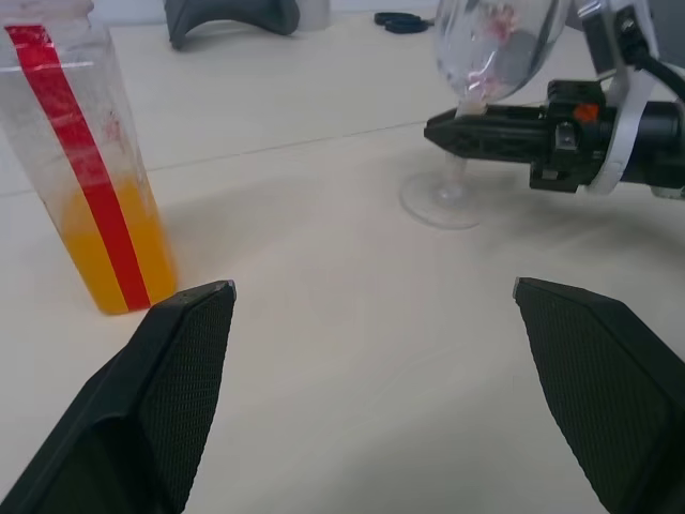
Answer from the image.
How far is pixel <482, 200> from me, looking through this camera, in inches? Approx. 12 in.
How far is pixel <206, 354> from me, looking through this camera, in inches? Approx. 3 in.
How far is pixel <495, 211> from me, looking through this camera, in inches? Approx. 12 in.
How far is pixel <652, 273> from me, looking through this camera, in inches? Approx. 11 in.
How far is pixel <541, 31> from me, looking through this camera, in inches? Approx. 8 in.
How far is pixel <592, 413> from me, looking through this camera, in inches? Approx. 3 in.
